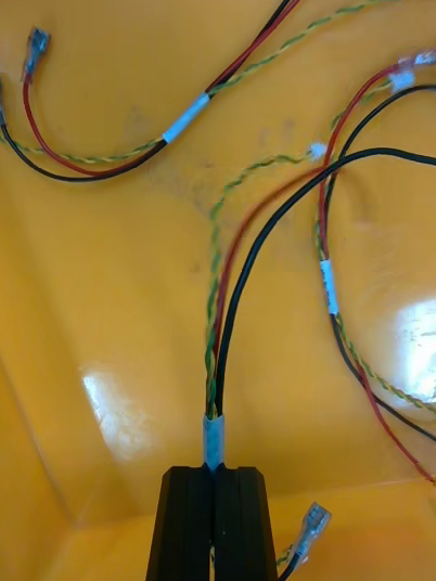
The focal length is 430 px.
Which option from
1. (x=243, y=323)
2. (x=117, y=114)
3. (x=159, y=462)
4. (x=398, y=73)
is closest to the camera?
(x=398, y=73)

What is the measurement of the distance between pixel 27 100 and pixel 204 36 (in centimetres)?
7.9

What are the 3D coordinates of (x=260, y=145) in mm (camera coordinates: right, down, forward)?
(17, -58, 170)

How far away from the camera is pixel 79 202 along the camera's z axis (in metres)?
0.188

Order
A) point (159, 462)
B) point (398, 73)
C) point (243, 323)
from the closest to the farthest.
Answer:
point (398, 73), point (243, 323), point (159, 462)

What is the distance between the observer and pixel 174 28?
6.34 inches

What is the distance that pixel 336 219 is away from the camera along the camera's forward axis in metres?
0.175

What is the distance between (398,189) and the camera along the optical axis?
0.551ft

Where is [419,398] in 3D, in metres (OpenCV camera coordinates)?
(0.090, 0.048, 0.194)

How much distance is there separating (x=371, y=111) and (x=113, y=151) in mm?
105

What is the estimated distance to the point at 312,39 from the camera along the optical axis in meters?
0.156

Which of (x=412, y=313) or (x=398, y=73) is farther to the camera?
(x=412, y=313)

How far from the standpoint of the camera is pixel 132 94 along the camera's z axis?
0.560 feet

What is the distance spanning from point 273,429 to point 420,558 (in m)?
0.076

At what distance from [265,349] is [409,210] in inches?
3.35

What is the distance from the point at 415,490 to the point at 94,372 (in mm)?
162

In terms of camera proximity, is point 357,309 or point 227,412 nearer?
point 357,309

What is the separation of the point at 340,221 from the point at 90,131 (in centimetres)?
11.1

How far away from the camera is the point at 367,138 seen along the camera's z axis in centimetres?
16.4

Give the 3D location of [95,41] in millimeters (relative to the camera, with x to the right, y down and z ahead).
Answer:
(-49, -100, 166)

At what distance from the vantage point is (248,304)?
0.628ft

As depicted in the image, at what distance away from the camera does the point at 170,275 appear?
19.2 cm

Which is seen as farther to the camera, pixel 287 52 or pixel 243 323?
pixel 243 323
